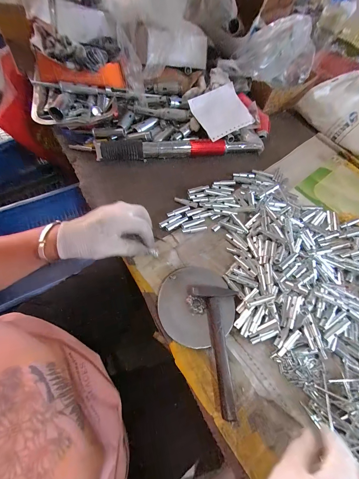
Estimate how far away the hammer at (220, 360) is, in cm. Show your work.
Edges: (221, 286), (222, 418)
True size across the view: about 20.1 cm
Size in pixels = sqrt((222 - 221)^2 + (418 - 286)^2) = 132 px
Focal length: about 210 px
Depth = focal length * true size / size in pixels = 210 * 20.1 / 132 = 32.0 cm
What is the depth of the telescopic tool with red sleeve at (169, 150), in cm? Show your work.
Edges: (95, 149), (263, 149)
True size across the view: about 38.8 cm
Size in pixels = 263 - 95 = 168 px
Depth = focal length * true size / size in pixels = 210 * 38.8 / 168 = 48.5 cm
